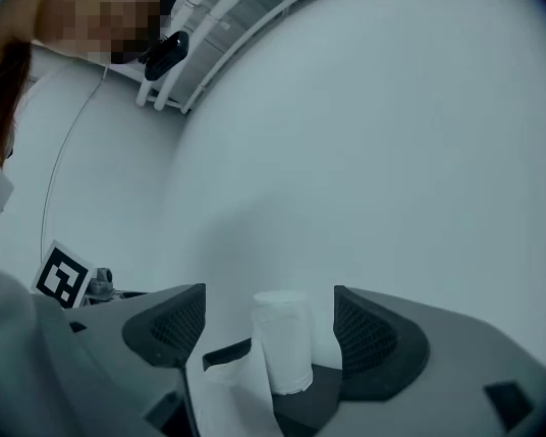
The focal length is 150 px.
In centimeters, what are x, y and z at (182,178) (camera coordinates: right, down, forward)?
(-45.6, -20.0, 69.2)

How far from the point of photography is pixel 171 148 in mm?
1100

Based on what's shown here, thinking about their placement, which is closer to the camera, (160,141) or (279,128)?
(279,128)

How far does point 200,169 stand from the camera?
550 mm

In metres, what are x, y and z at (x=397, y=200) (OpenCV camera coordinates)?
(0.138, -0.019, 0.144)

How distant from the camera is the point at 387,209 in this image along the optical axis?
0.150m

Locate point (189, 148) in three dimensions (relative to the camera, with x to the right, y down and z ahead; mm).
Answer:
(-478, -406, 768)

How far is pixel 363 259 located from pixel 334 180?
0.107m

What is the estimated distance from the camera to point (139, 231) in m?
0.795

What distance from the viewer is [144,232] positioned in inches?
32.32

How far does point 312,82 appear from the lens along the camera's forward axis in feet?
0.874

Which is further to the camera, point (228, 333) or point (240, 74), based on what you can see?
point (240, 74)

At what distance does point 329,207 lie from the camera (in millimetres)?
198

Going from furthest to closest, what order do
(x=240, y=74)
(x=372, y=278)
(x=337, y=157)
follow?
(x=240, y=74), (x=337, y=157), (x=372, y=278)

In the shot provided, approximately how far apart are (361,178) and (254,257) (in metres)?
0.207

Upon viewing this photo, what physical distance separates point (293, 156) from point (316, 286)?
0.688ft

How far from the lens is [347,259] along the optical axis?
16.8 centimetres

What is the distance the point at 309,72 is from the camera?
0.279 meters

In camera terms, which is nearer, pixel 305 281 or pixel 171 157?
pixel 305 281

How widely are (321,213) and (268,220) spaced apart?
96 millimetres

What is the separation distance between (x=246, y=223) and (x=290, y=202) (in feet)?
0.353

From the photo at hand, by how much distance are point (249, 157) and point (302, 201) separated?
196 mm

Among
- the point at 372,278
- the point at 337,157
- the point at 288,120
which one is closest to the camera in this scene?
the point at 372,278
